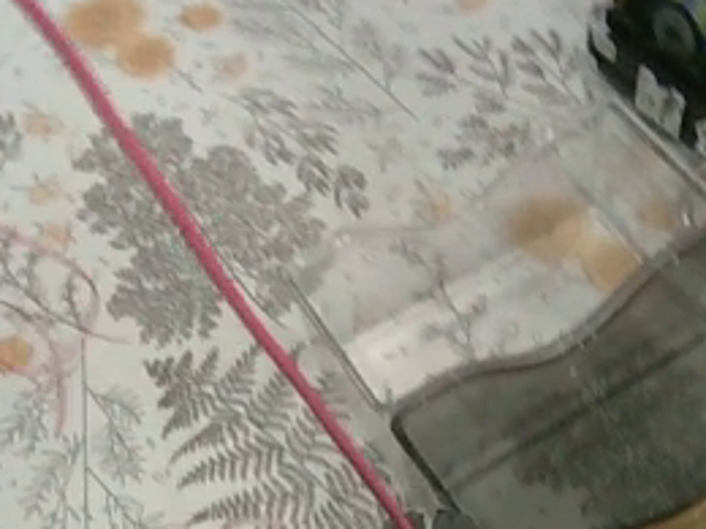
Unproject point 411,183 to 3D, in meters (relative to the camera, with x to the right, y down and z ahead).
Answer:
(0.029, -0.038, 0.520)

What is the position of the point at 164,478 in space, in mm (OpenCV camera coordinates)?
(-78, 90, 444)

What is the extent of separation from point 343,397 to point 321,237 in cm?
8.7

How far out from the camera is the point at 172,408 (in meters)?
0.464

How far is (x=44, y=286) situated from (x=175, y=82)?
5.31 inches

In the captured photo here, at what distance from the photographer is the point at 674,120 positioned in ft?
1.623

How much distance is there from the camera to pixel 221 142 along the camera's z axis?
21.73 inches

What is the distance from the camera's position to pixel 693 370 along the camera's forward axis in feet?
1.444

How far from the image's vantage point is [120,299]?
50.1 cm

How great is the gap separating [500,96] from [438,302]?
0.127 metres

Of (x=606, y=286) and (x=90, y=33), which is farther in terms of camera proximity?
(x=90, y=33)

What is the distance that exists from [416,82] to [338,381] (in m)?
0.178

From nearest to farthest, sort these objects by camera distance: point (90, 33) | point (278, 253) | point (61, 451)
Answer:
1. point (61, 451)
2. point (278, 253)
3. point (90, 33)

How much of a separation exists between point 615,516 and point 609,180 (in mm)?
171

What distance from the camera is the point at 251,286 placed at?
19.57 inches

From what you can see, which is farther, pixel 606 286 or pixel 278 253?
pixel 278 253

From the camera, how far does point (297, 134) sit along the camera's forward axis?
54.8cm

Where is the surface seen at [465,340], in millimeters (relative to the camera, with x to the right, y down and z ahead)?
(49, 33, 464)

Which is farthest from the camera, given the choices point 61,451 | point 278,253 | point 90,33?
point 90,33

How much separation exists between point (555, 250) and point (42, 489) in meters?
0.247

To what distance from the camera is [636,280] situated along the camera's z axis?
0.403 metres

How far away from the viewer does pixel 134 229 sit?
1.725 ft

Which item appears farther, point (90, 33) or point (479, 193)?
point (90, 33)
